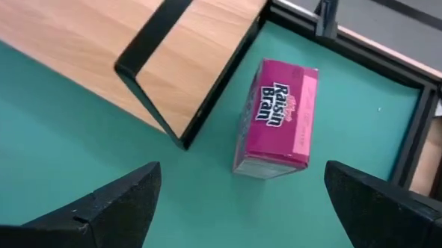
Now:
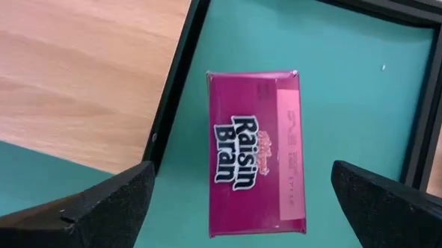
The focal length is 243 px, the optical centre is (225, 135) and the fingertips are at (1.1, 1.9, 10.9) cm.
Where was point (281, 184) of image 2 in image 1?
[297, 129]
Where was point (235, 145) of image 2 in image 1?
[273, 99]
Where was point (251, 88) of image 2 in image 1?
[289, 70]
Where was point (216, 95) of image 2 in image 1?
[266, 70]
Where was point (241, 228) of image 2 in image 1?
[267, 150]
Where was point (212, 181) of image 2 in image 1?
[253, 119]
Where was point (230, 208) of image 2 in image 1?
[263, 136]
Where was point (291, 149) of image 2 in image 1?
[306, 110]
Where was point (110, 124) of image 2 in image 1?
[170, 95]
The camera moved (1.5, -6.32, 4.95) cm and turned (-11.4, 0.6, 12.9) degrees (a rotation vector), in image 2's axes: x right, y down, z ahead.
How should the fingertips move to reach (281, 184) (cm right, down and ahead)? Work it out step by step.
Same point in image 1: (297, 129)
Lens distortion: small
Corrected for the turn = (297, 129) rotated by (11.4, -0.6, -12.9) degrees = (288, 64)
Parallax in y = 64 − 184 = -120 px
Pixels from centre = 64 − 135 = -71 px
Depth = (focal length × move down − pixels from centre × move ahead) ÷ parallax = (243 × (-6.32) − (-71) × 4.95) ÷ (-120) = (-1535.76 − (-351.45)) ÷ (-120) = -1184.31 ÷ (-120) = 9.9 cm
Right of the camera = (x − centre x) × depth ÷ focal length = (281 − 225) × 9.9 ÷ 243 = 2.3 cm
Down from the camera = (y − centre y) × depth ÷ focal length = (184 − 135) × 9.9 ÷ 243 = 2.0 cm
From the fingertips = (right, down, depth) − fingertips = (2.3, 2.0, 9.9) − (1.1, 1.9, 10.9) = (1.2, 0.1, -1.0) cm
Between the fingers? yes
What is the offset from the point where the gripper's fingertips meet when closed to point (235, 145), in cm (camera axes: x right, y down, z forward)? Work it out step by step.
Same point in image 1: (273, 99)
Lens distortion: small
Corrected for the turn = (273, 99) rotated by (11.4, -0.6, -12.9) degrees = (258, 38)
Parallax in y = 38 − 145 = -107 px
Pixels from centre = 38 − 135 = -97 px
Depth = (focal length × move down − pixels from centre × move ahead) ÷ parallax = (243 × (-6.32) − (-97) × 4.95) ÷ (-107) = (-1535.76 − (-480.15)) ÷ (-107) = -1055.61 ÷ (-107) = 9.9 cm
Right of the camera = (x − centre x) × depth ÷ focal length = (235 − 225) × 9.9 ÷ 243 = 0.4 cm
Down from the camera = (y − centre y) × depth ÷ focal length = (145 − 135) × 9.9 ÷ 243 = 0.4 cm
From the fingertips = (right, down, depth) − fingertips = (0.4, 0.4, 9.9) − (1.1, 1.9, 10.9) = (-0.7, -1.5, -1.0) cm
Between the fingers? maybe
